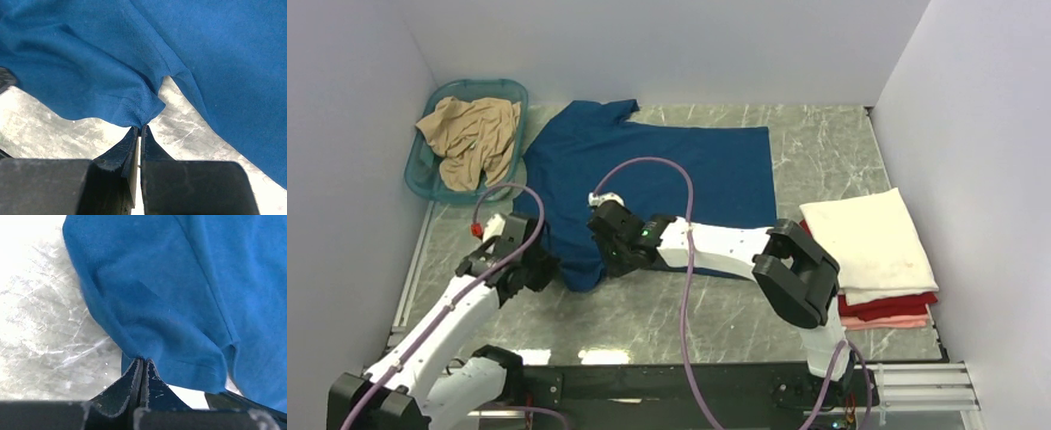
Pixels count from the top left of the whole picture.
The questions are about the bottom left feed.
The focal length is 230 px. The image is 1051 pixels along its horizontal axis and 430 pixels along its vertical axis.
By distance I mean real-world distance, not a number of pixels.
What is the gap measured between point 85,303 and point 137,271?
0.159ft

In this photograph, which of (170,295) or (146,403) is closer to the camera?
(146,403)

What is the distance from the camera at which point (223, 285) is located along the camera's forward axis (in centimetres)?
22.9

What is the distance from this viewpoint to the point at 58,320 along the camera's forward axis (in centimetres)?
18.4

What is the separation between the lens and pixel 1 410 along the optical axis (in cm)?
3.4

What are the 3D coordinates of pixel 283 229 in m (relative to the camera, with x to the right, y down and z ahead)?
(0.141, -0.093, 0.231)

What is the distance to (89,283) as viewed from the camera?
177 millimetres

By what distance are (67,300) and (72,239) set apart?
0.044 m

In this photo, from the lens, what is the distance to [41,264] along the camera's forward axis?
16.5 cm

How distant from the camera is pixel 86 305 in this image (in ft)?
0.615

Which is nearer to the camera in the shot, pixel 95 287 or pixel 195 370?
pixel 95 287

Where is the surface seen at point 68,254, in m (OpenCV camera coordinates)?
(-0.052, -0.047, 0.168)

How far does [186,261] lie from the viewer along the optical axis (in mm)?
200

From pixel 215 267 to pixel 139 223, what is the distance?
8.4 centimetres

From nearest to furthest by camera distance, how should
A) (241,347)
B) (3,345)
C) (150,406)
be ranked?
(150,406) → (3,345) → (241,347)

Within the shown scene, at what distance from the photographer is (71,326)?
190mm

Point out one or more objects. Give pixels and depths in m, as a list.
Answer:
- sleeve hem [161, 352]: 0.209 m

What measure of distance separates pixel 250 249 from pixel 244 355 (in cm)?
12.9
